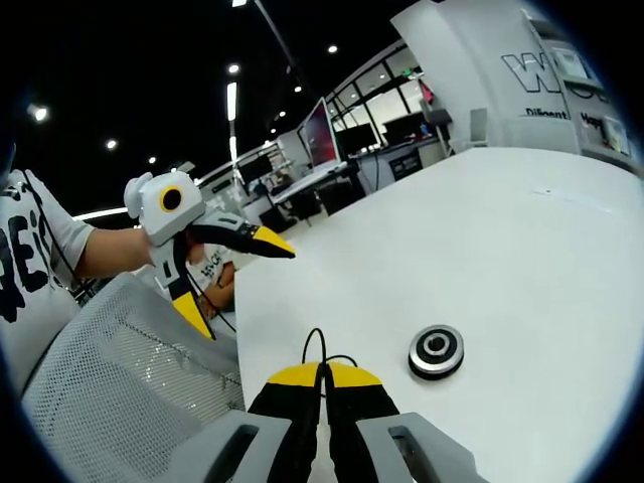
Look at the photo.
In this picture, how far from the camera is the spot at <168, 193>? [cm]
Roughly 16.8 cm.
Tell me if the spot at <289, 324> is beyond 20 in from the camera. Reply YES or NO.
NO.
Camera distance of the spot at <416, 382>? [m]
Maybe 0.128 m.
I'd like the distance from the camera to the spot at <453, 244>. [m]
Approximately 0.249 m.
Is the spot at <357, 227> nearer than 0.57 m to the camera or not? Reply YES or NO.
YES.
